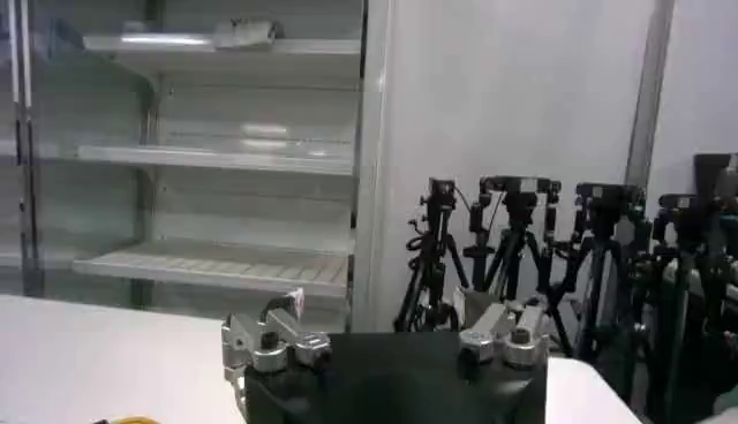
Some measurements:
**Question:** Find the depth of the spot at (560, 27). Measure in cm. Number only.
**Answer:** 151.8

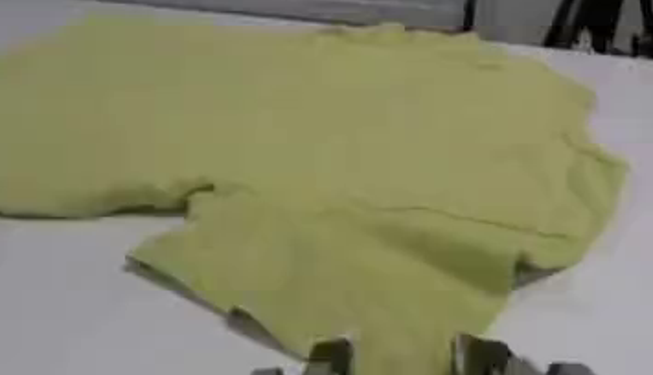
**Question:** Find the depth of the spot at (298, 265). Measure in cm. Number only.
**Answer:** 27.2

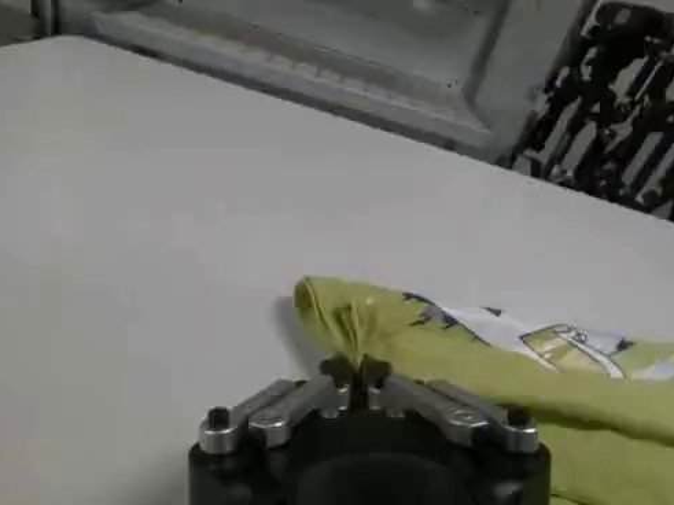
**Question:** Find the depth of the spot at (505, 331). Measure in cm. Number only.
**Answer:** 28.3

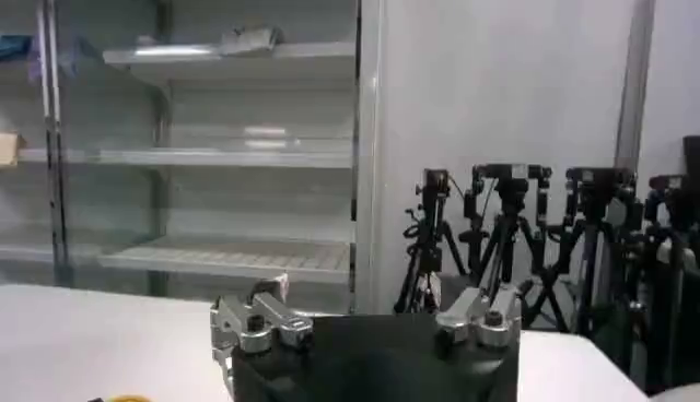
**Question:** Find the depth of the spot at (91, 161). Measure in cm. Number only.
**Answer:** 123.2

